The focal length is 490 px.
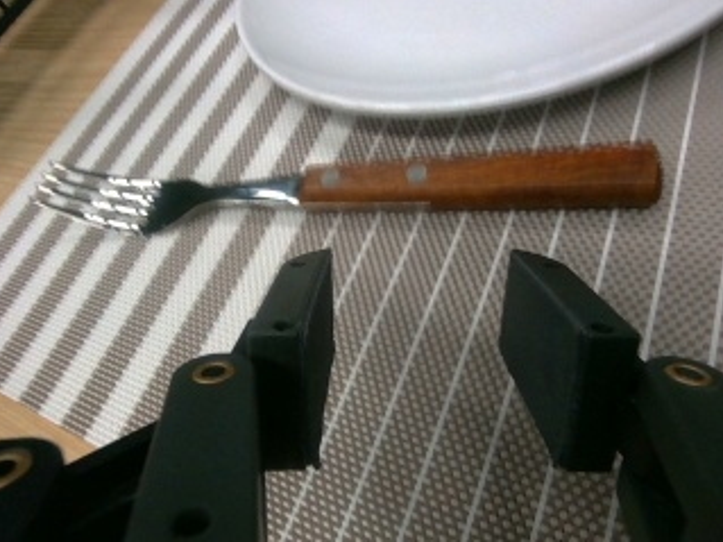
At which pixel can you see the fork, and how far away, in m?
[368, 187], 0.148 m

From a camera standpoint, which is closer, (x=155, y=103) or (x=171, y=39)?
(x=155, y=103)

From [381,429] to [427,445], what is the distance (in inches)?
0.46

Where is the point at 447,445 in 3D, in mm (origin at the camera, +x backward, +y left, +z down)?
(-113, -20, 40)

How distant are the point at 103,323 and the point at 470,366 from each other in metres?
0.122

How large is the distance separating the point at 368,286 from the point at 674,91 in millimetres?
104

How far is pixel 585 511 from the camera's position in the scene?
98 millimetres

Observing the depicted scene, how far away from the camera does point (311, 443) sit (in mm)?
77

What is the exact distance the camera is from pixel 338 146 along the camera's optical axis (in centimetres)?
17.1

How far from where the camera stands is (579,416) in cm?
7.1

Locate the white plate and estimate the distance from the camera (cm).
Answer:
[458, 41], 17.2 cm

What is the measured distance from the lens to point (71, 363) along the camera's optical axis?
16.2 centimetres

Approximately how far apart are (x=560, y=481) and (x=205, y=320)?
4.22 inches

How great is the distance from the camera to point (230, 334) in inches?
5.77

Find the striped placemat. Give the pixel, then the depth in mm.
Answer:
(683, 339), 107 mm

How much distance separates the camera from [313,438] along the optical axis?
0.256ft

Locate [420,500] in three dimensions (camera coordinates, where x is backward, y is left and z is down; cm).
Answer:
(-10.9, -1.3, 5.1)

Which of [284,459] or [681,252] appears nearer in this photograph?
[284,459]

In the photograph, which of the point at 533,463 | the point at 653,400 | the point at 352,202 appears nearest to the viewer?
the point at 653,400

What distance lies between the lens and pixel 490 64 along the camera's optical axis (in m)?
0.157
